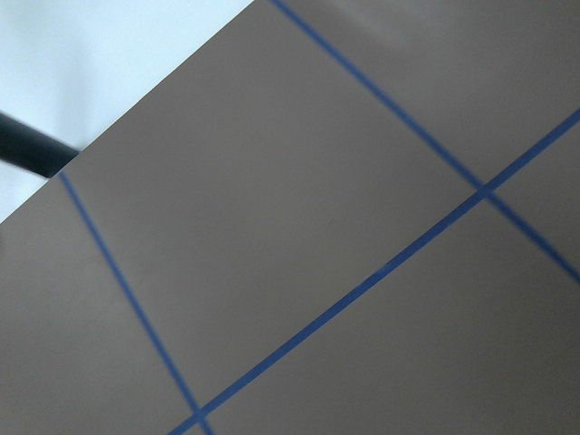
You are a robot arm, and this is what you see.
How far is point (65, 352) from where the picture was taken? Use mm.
537 millimeters from the camera.
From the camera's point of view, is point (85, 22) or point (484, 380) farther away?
Point (85, 22).
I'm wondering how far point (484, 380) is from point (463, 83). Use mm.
approx 313 millimeters
